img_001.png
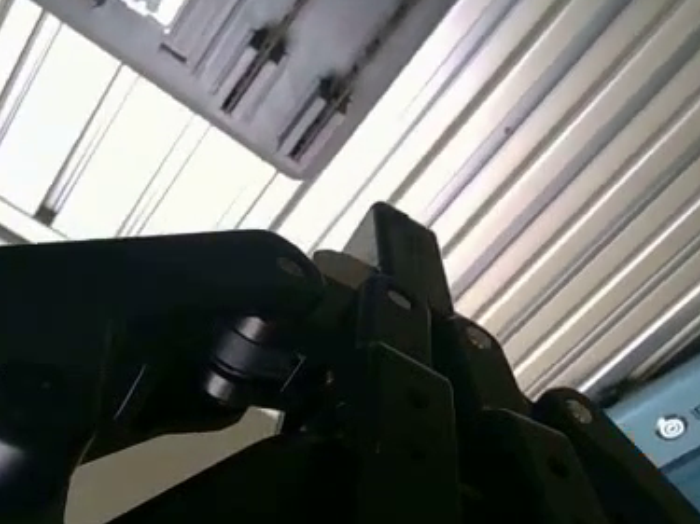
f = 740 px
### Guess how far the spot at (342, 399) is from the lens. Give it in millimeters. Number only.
96

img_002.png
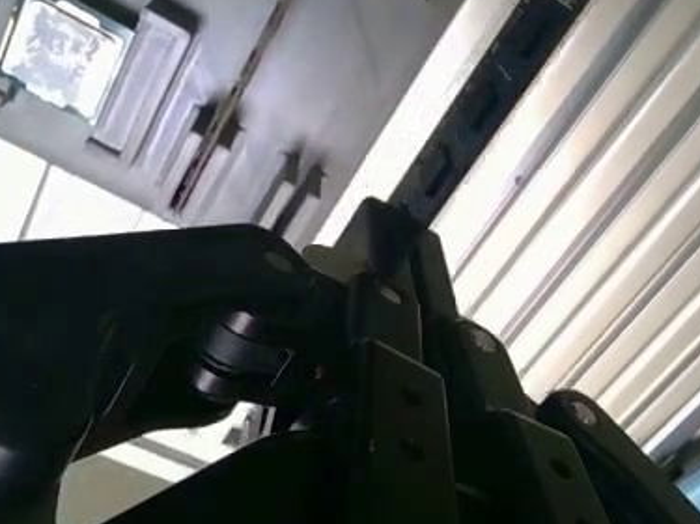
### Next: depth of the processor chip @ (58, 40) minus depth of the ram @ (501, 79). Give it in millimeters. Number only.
108

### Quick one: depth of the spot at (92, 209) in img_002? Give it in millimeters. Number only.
296

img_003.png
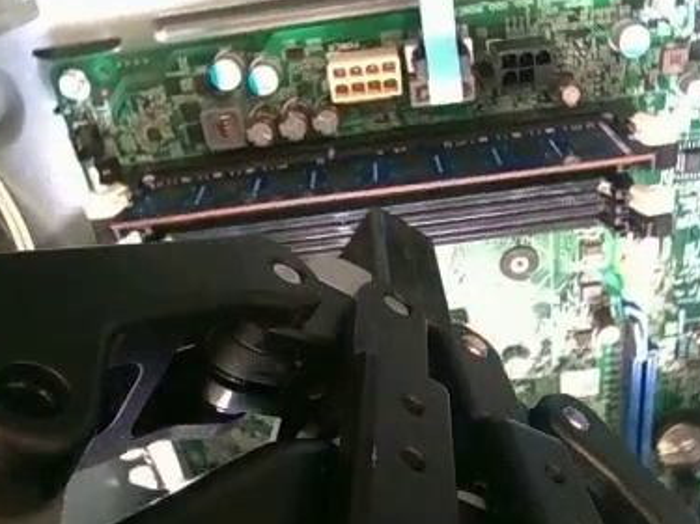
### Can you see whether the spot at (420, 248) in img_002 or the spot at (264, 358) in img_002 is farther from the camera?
spot at (420, 248) in img_002

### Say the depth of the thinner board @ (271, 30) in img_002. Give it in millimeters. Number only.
253

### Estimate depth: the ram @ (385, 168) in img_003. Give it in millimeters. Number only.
190

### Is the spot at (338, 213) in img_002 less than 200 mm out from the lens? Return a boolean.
False

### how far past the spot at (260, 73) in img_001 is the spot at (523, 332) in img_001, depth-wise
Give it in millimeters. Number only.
92

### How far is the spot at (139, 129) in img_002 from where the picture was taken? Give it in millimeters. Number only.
263

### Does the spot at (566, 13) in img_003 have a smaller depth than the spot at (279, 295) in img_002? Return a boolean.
False

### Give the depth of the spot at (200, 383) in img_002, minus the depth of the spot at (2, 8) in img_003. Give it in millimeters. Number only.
-72

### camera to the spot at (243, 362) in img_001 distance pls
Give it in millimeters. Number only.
106

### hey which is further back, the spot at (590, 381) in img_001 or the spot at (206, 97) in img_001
spot at (590, 381) in img_001

